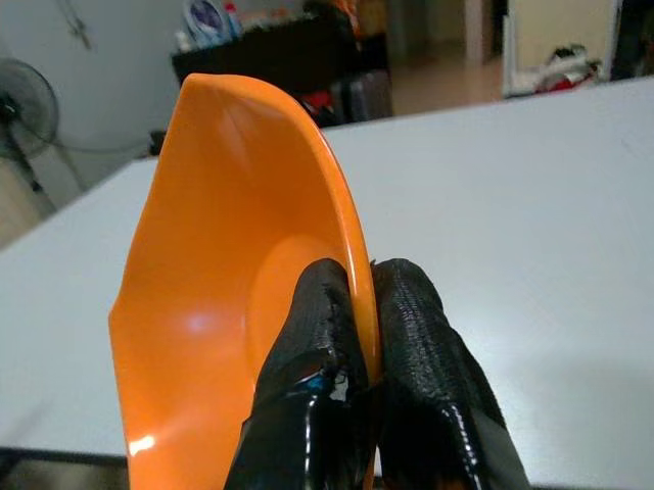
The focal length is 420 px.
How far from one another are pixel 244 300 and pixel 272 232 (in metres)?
0.041

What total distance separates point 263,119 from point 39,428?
0.323 metres

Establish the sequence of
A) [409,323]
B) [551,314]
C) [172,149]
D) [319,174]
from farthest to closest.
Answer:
[551,314] → [172,149] → [319,174] → [409,323]

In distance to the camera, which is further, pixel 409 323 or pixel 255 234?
pixel 255 234

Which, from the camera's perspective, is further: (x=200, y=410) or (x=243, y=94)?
(x=200, y=410)

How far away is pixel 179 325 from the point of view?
7.95 inches

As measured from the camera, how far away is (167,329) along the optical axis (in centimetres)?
20.2

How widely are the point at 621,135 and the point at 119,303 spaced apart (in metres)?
0.553

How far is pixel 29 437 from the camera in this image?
309 millimetres

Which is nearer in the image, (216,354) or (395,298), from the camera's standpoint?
(395,298)

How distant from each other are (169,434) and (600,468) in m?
0.201

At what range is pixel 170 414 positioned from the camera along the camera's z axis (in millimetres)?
193

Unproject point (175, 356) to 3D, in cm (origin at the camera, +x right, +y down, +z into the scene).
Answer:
(-7.1, 5.3, 20.0)

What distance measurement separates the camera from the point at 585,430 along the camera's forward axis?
0.709 feet

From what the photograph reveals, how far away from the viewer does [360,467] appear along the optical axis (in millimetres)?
64

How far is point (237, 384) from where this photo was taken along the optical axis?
0.193 metres

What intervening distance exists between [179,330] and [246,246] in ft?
0.188

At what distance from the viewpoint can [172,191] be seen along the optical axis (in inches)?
6.78

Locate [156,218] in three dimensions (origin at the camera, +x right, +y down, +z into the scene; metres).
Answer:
(-0.072, -0.011, 0.181)

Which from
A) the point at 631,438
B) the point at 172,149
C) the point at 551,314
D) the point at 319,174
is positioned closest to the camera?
the point at 319,174

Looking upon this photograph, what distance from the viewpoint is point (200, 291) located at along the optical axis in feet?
0.650

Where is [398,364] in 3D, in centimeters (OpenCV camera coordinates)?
(1.1, 1.8, 6.3)
